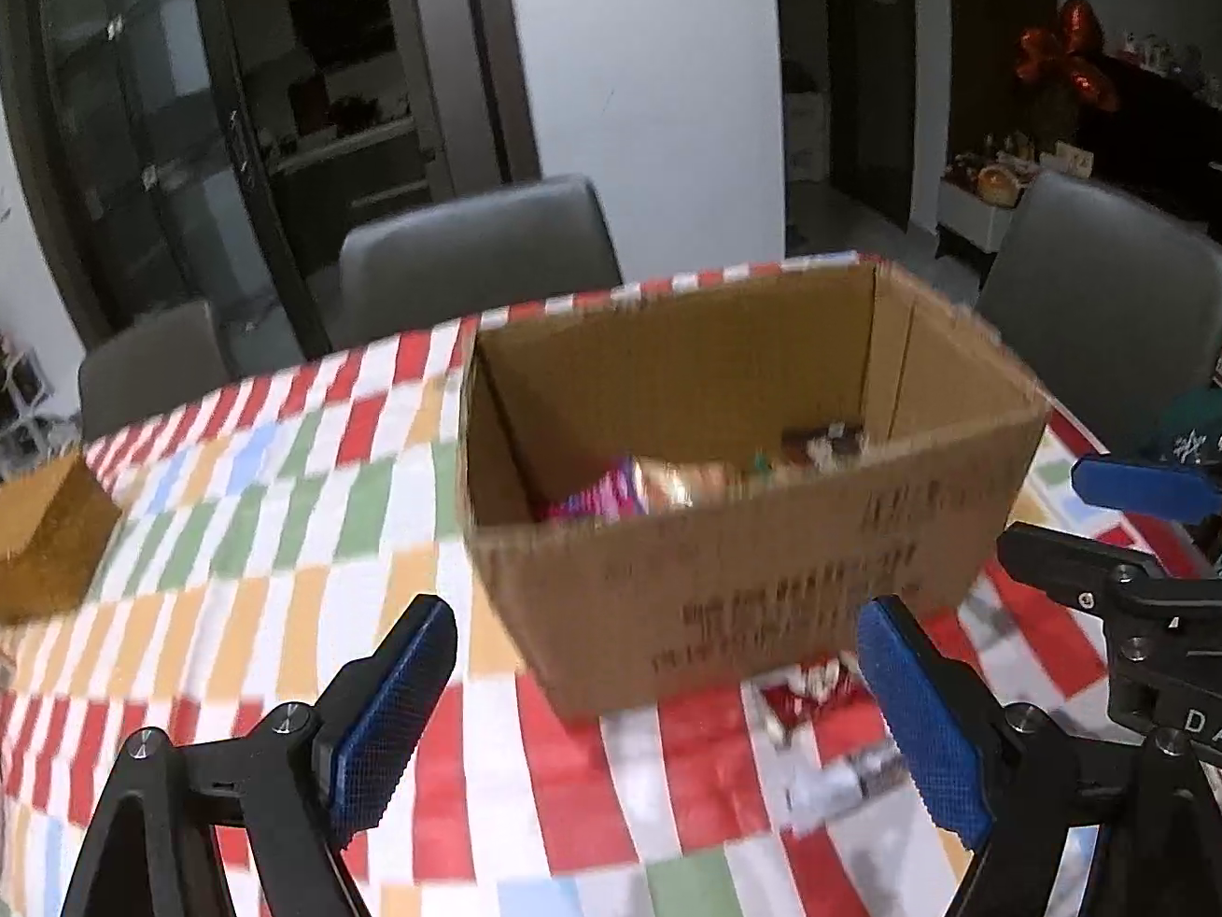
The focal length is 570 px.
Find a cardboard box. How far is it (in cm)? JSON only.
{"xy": [634, 611], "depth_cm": 20.1}
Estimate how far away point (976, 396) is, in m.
0.241
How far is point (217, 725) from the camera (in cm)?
25.8
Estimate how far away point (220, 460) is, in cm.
47.3
